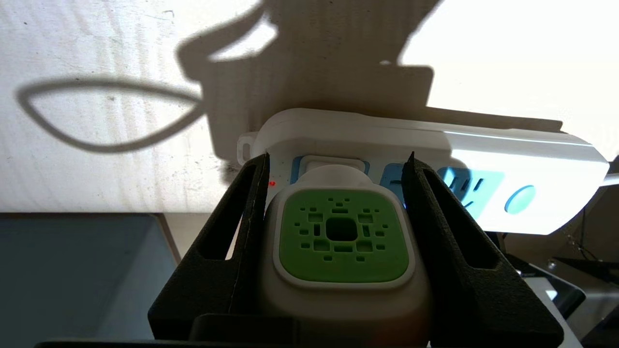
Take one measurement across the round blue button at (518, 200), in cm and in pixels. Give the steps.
Real size ≈ 1.8 cm
Edges: (507, 212), (533, 186)
Apparent size = √((533 − 507)² + (212 − 186)²) = 37 px
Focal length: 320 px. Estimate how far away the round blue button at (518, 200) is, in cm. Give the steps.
Distance = focal length × real size / apparent size = 320 × 1.8 / 37 = 15.6 cm
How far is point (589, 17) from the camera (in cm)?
14.8
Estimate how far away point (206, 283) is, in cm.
6.5
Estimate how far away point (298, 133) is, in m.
0.133
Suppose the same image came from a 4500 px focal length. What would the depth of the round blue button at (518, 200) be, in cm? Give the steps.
Distance = focal length × real size / apparent size = 4500 × 1.8 / 37 = 218.9 cm
